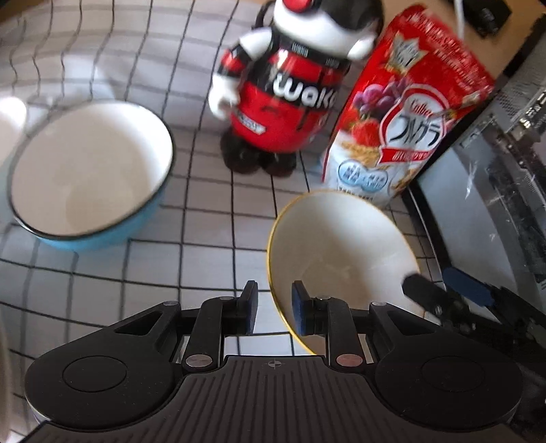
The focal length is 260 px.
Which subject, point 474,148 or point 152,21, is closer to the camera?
point 152,21

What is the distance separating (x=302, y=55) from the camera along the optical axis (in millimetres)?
165

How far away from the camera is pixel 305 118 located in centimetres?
20.9

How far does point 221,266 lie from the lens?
0.216 m

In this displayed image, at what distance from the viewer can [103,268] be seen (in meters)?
0.173

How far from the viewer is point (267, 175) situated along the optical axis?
0.967 feet

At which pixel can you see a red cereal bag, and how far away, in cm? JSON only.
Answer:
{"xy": [402, 119], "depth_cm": 21.3}

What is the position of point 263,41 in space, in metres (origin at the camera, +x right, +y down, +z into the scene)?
(-0.008, -0.145, 0.164)

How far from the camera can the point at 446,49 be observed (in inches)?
5.95

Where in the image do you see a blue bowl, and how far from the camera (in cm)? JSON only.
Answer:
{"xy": [88, 170], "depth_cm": 19.0}

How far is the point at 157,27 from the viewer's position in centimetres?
20.6

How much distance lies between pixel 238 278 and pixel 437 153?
0.337 meters

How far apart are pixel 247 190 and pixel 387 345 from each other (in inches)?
8.89

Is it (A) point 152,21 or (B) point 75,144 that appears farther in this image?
(A) point 152,21

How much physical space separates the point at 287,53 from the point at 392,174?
0.569 feet

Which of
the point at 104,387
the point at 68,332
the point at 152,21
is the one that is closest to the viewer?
the point at 104,387

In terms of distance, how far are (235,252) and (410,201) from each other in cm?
29.6

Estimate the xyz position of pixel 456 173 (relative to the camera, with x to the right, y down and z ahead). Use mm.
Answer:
(260, -73, 292)

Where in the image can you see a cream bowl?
(341, 252)

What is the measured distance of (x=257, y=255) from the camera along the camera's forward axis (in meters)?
0.236
